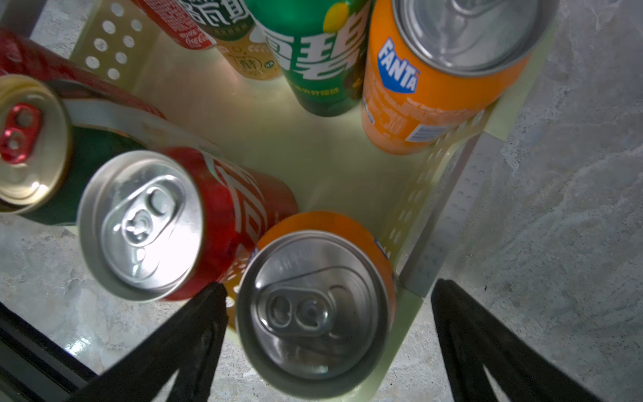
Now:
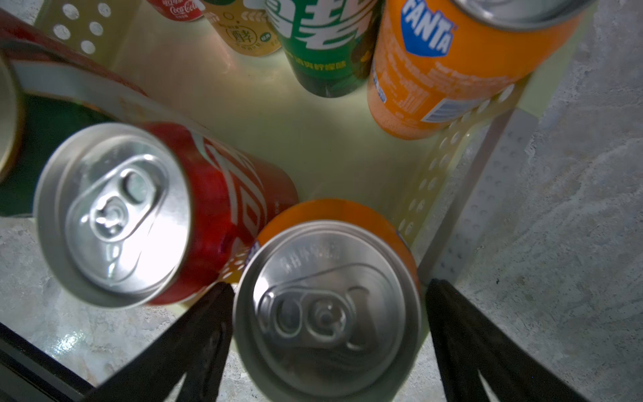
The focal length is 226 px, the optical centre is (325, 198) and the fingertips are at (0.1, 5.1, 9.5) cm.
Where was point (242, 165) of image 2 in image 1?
[246, 182]
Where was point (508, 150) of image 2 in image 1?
[477, 169]
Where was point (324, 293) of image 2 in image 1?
[310, 290]
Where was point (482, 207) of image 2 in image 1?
[454, 219]
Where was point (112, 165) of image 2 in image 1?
[140, 184]
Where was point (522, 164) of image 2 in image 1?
[507, 177]
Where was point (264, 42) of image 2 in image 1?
[268, 68]
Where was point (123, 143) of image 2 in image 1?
[148, 166]
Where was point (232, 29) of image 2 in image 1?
[239, 59]
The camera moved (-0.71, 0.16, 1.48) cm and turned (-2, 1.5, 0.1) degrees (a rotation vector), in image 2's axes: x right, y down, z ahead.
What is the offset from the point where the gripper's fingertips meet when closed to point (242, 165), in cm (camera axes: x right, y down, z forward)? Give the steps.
In image 1: (246, 182)
Lens distortion: small
With the camera's turn undone = (246, 182) rotated by (2, -1.5, -0.1) degrees = (239, 174)
Parallax in y = 174 − 165 = 9 px, too small to triangulate
Depth ≈ 10.7 cm
Right of the camera ≈ -3.9 cm
Down from the camera ≈ -1.4 cm
From the fingertips = (right, down, depth) − fingertips = (-3.9, -1.4, 10.7) − (0.1, 5.1, 9.5) = (-4.0, -6.5, 1.2) cm
If I closed now, would that point be between the fingertips? no
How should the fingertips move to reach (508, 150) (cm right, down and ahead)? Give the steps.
In image 1: (477, 169)
Lens distortion: small
With the camera's turn undone = (477, 169) rotated by (2, -1.5, -0.1) degrees = (469, 161)
Parallax in x = 469 − 508 = -39 px
Pixels from centre = 469 − 325 = 144 px
Depth = (focal length × move right − pixels from centre × move ahead) ÷ parallax = (226 × (-0.71) − 144 × 1.48) ÷ (-39) = (-160.46 − 213.12) ÷ (-39) = -373.58 ÷ (-39) = 9.6 cm
Right of the camera = (x − centre x) × depth ÷ focal length = (508 − 325) × 9.6 ÷ 226 = 7.8 cm
Down from the camera = (y − centre y) × depth ÷ focal length = (150 − 198) × 9.6 ÷ 226 = -2.0 cm
From the fingertips = (right, down, depth) − fingertips = (7.8, -2.0, 9.6) − (0.1, 5.1, 9.5) = (7.7, -7.1, 0.1) cm
If I closed now, would that point be between the fingertips? no
